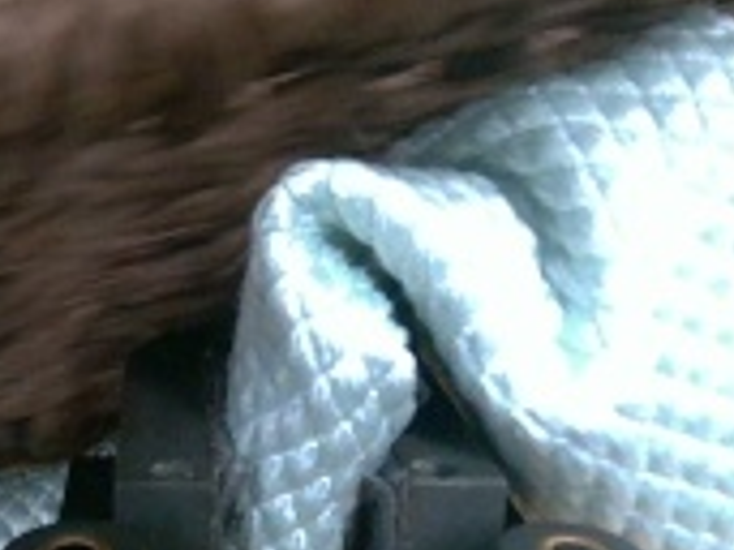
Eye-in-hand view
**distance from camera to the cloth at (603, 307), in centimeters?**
8.2 centimeters.

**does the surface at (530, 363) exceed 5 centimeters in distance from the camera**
Yes.

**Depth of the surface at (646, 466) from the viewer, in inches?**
3.3 inches.

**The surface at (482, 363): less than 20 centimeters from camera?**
Yes.

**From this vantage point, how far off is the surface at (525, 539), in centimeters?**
7.4 centimeters.

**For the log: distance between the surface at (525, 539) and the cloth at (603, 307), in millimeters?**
20 millimeters.

